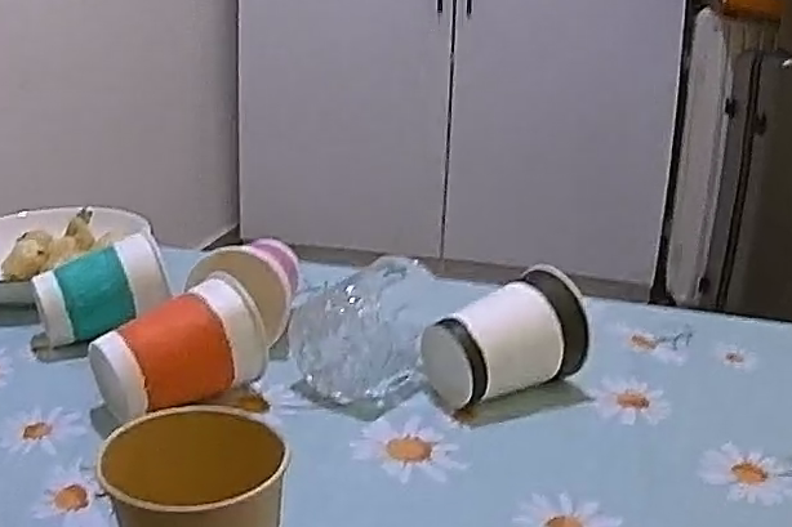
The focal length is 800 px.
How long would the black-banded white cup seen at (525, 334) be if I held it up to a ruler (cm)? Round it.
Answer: around 11 cm
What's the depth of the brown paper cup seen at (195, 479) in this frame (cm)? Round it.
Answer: around 31 cm
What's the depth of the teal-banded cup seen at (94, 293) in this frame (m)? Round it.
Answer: around 0.53 m
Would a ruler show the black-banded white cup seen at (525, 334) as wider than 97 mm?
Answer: no
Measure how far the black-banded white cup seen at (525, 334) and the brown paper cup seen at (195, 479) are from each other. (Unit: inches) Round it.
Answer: around 9 in
